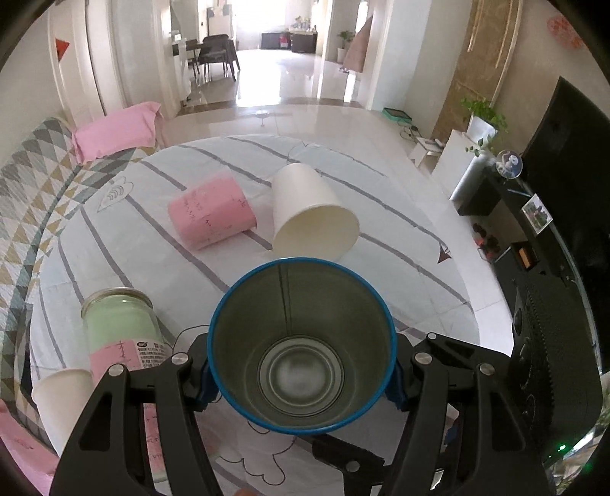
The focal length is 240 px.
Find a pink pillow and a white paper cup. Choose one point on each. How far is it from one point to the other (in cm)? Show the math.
Pink pillow: at (128, 128), depth ≈ 85.5 cm
White paper cup: at (312, 224), depth ≈ 17.9 cm
Offset in the image plane ≈ 110.0 cm
Depth offset = 85.5 − 17.9 = 67.6 cm
Straight-line distance = √(offset in the image plane² + depth offset²) = √(110.0² + 67.6²) = 129.1 cm
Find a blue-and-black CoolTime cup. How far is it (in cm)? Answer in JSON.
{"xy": [301, 338], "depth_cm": 12.3}
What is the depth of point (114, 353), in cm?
10.0
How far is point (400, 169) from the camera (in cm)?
157.9
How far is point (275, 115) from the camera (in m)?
2.065
